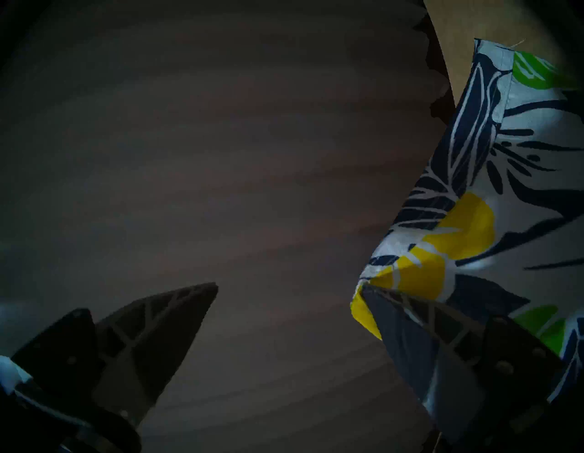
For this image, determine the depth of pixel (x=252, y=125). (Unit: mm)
648 millimetres

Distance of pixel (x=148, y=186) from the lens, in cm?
58.4 centimetres

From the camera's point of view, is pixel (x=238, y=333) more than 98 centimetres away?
nope

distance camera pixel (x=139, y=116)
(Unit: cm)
55.0 centimetres

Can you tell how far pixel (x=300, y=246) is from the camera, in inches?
29.2 inches

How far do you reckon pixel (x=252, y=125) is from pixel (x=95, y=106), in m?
0.455 metres

